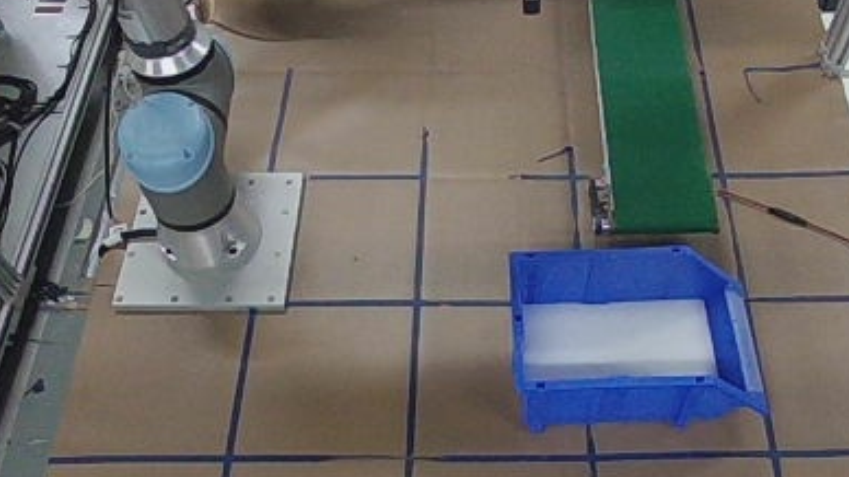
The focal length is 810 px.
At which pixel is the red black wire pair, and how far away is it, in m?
(782, 215), 1.256 m
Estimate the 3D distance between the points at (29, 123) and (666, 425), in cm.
205.5
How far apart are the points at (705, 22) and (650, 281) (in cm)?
64.5
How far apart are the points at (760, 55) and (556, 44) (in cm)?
36.2
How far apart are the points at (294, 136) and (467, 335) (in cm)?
48.4
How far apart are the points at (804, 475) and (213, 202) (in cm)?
86.6
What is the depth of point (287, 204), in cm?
125.9
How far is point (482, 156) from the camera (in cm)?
131.7
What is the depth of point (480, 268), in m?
1.21
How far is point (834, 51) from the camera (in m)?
1.36
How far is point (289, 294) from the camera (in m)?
1.19
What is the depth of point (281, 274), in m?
1.19
